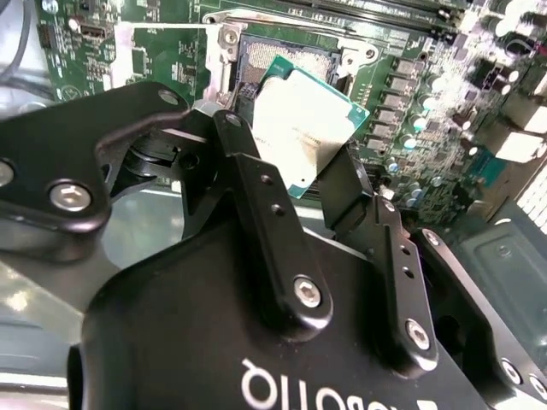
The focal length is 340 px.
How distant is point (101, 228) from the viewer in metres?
0.06

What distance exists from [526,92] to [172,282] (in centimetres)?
23.8

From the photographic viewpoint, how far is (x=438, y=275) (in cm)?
11.5

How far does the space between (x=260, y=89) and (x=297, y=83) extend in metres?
0.02

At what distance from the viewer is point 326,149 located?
15.4cm

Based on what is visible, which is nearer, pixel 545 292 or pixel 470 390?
pixel 470 390

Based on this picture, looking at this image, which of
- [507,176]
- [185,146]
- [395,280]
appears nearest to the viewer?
[395,280]

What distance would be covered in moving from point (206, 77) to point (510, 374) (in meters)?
0.20

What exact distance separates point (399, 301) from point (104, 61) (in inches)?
8.30

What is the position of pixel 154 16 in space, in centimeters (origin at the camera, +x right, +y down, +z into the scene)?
(-6.6, -10.5, 18.8)

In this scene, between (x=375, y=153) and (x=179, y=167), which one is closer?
(x=179, y=167)

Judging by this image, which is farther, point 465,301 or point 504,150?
point 504,150

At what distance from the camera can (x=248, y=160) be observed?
0.311 feet

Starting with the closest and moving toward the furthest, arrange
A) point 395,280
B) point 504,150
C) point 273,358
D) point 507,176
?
point 273,358, point 395,280, point 504,150, point 507,176

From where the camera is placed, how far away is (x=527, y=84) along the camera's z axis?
0.20 m

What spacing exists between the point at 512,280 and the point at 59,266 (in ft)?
0.74

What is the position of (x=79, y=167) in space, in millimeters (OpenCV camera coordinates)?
(-38, -7, 67)

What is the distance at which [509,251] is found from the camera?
20.6cm

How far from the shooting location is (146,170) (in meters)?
0.10

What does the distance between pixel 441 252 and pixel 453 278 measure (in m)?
0.01

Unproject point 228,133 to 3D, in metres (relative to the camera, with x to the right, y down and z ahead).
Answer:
(-0.014, -0.022, 0.108)

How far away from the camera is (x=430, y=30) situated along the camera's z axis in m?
0.19

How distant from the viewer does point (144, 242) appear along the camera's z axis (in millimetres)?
214
